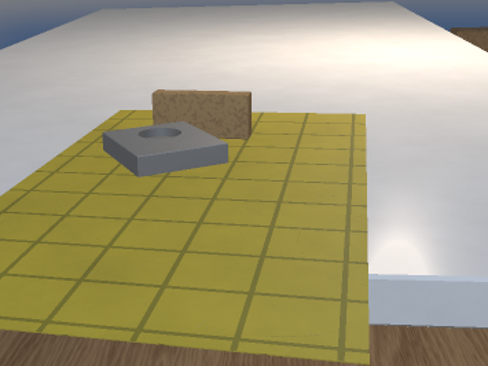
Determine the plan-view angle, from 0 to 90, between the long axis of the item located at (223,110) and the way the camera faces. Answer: 78°
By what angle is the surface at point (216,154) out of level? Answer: 90°
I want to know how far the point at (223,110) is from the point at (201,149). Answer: 8 cm
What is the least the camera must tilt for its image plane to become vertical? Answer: 18°
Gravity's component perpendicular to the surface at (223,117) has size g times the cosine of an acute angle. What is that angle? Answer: 90°
